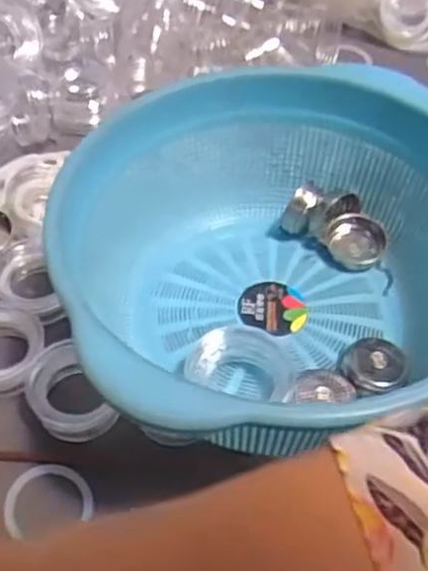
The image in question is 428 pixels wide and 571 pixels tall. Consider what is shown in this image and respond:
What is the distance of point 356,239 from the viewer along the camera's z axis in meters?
0.57

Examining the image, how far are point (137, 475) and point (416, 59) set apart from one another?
557 millimetres

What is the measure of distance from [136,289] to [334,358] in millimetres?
147

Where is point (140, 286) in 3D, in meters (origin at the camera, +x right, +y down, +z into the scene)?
(-0.054, 0.001, 0.535)

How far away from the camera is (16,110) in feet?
2.24

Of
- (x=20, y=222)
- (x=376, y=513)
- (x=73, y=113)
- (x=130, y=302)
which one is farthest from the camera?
(x=73, y=113)

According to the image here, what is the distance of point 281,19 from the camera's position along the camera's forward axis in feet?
2.46

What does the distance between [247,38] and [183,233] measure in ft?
0.92

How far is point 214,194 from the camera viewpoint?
1.896 feet

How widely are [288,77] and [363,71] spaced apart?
5.2 cm

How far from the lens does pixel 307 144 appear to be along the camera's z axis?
1.847ft

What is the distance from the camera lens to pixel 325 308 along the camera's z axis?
53.5 cm

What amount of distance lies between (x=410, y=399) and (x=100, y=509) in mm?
223

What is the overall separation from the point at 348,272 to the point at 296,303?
0.166 feet

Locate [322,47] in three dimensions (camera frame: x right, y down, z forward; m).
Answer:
(0.114, -0.252, 0.787)

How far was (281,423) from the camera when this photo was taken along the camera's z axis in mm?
364

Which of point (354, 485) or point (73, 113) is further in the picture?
point (73, 113)

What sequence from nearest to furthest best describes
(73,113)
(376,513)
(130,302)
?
(376,513), (130,302), (73,113)

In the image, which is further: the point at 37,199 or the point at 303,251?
the point at 37,199

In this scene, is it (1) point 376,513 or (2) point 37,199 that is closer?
(1) point 376,513

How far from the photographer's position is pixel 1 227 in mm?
598

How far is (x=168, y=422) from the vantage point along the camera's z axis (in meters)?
0.36

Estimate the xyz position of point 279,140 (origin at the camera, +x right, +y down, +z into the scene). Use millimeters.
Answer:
(49, -112, 567)
